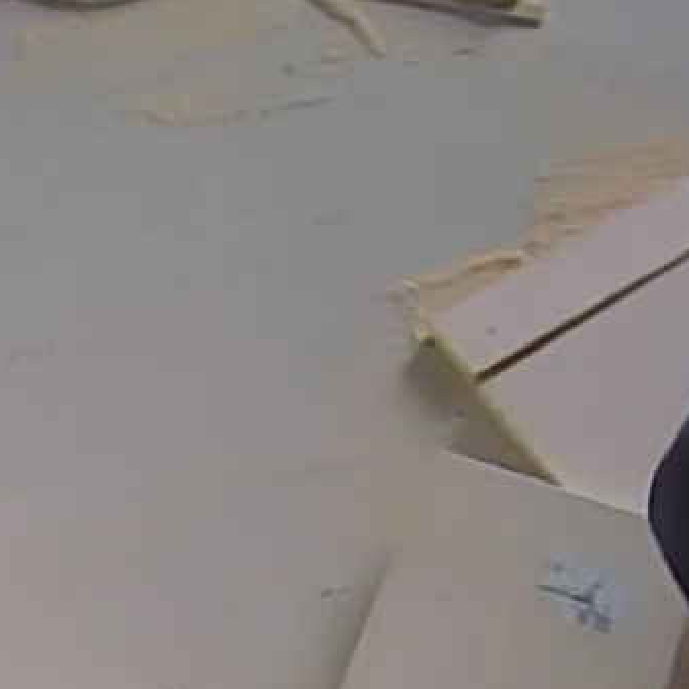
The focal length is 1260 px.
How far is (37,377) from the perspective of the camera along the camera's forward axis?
99.4 cm

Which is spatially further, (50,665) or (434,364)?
(434,364)

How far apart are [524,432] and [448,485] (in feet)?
0.338

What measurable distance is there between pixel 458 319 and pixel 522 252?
100 mm

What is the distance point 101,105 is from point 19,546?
0.440 meters

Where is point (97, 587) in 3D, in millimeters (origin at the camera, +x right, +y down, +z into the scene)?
(-177, 174, 889)

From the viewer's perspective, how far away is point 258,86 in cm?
115.8

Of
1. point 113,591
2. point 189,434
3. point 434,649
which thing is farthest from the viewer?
point 189,434

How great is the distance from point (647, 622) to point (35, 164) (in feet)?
2.239

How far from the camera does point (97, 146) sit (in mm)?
1159

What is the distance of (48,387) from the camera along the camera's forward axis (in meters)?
0.995

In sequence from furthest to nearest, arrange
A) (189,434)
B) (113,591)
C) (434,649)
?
1. (189,434)
2. (113,591)
3. (434,649)

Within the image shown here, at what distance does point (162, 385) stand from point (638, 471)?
0.372 metres

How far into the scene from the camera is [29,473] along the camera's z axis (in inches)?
38.03

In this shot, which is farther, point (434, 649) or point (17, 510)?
point (17, 510)

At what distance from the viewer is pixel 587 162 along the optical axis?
3.414 feet

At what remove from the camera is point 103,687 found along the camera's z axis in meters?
0.851

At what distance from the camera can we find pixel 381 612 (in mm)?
813

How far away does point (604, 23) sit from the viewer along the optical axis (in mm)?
1177

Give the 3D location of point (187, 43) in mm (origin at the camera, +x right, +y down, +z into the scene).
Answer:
(-146, -277, 1187)

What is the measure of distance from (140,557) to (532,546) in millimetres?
280

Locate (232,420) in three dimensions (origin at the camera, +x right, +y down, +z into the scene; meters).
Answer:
(-0.089, 0.060, 0.999)

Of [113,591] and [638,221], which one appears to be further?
[638,221]
